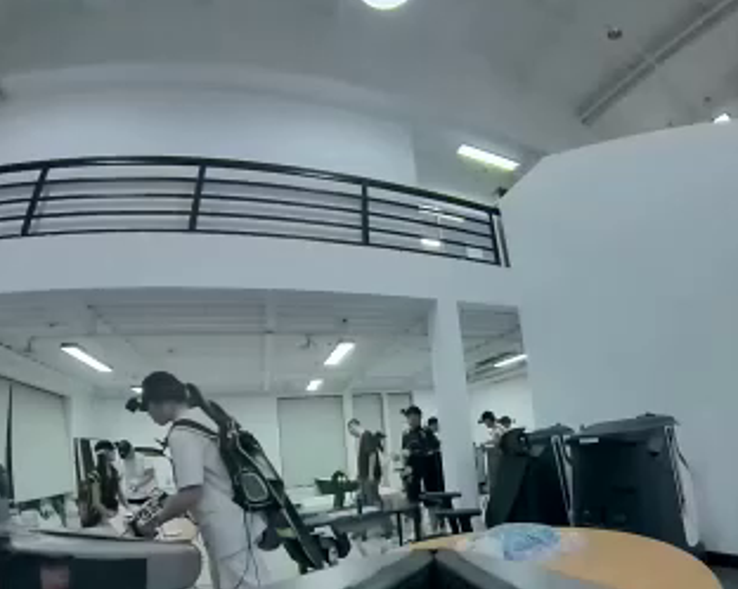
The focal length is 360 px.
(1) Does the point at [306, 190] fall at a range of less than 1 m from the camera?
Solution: No.
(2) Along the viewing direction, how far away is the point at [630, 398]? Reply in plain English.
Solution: Estimated at 2.01 m.
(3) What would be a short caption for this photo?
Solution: People working in a bright two-level room
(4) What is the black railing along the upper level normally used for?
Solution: Keeping people from falling
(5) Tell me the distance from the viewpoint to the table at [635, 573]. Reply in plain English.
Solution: It's about 0.51 m away.
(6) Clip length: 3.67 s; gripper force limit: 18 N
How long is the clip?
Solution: The clip is 3.67 s long.
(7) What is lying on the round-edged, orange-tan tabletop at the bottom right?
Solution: A crumpled blue and white item is lying on the tabletop.
